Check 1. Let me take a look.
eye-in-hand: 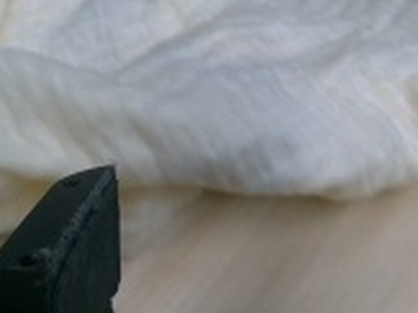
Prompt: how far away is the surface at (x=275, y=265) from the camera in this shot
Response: 17.0 cm

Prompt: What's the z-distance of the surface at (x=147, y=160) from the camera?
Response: 15.8 cm

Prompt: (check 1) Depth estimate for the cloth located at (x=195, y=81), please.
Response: 16.8 cm

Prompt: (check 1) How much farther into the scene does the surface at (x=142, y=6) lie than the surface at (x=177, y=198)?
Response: 4.8 cm

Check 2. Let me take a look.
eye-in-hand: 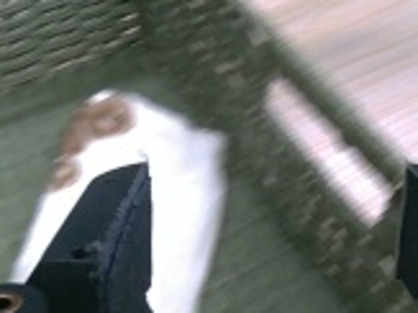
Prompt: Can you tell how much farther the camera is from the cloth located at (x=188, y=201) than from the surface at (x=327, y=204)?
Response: 4.6 cm

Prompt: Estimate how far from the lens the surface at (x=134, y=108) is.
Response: 32.7 cm

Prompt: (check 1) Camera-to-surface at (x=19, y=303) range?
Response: 6.7 cm

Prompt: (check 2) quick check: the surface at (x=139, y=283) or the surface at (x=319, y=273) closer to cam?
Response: The surface at (x=139, y=283)

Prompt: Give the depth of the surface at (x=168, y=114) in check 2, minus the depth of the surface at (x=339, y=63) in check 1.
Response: 17.5 cm

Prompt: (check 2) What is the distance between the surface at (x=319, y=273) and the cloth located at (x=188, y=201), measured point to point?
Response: 8.0 cm

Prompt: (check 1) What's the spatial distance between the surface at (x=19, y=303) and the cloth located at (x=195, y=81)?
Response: 11.0 cm

